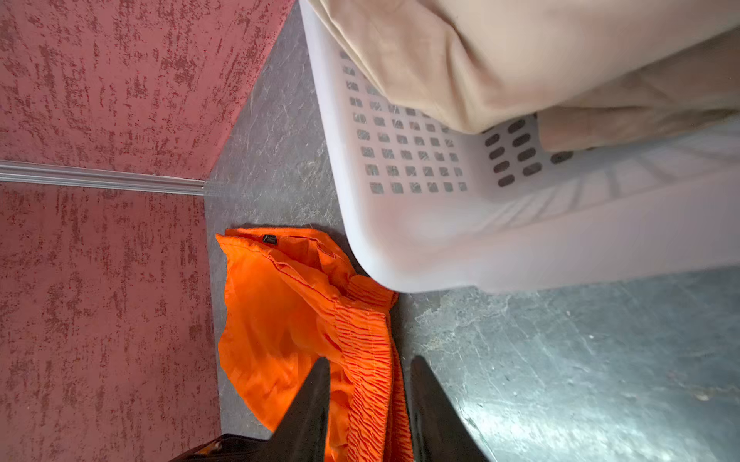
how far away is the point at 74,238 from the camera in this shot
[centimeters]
63.6
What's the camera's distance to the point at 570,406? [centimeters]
15.2
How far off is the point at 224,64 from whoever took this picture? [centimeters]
49.9
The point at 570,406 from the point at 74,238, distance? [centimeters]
96.5
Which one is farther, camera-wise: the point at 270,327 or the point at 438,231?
point at 270,327
